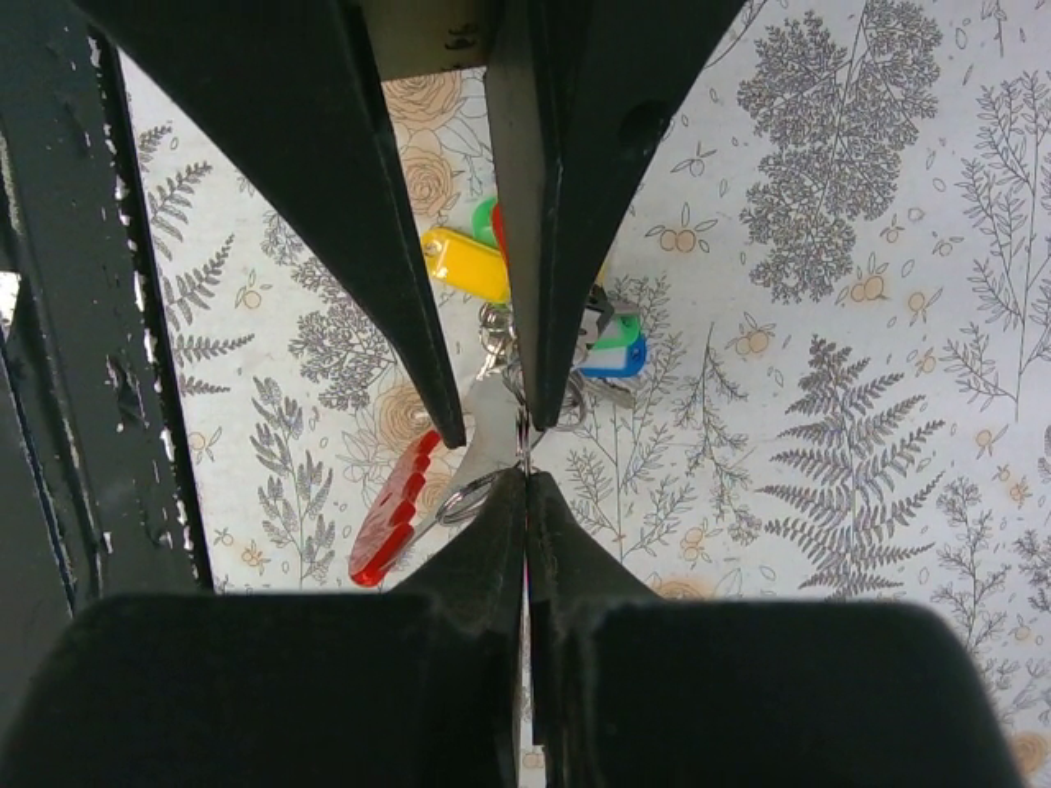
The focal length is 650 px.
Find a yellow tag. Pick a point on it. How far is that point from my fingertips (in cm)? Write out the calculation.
Where the fingertips would meet: pixel (528, 481), depth ~ 14.9 cm
Yellow tag: pixel (465, 263), depth ~ 27.4 cm
Forward = object depth - fingertip depth = 27.4 - 14.9 = 12.5 cm
Right of the fingertips ~ -2.7 cm
Down from the fingertips ~ -7.7 cm
Distance = sqrt(forward**2 + right**2 + down**2) = sqrt(12.5**2 + (-2.7)**2 + (-7.7)**2) = 14.9 cm
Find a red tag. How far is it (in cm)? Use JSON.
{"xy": [385, 532], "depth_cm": 19.1}
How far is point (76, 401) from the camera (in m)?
0.284
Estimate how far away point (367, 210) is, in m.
0.086
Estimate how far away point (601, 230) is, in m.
0.101
